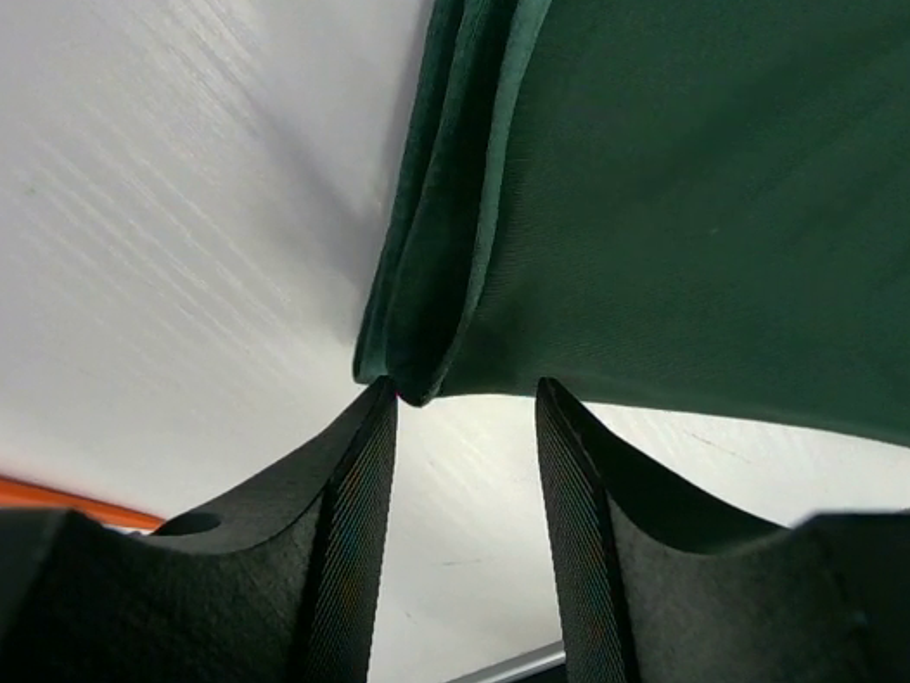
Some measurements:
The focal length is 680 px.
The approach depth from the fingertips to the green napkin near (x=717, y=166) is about 3.9 centimetres.
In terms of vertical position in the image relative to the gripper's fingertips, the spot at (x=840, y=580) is further down.
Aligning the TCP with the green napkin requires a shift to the right.
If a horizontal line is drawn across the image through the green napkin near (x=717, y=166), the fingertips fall below it.
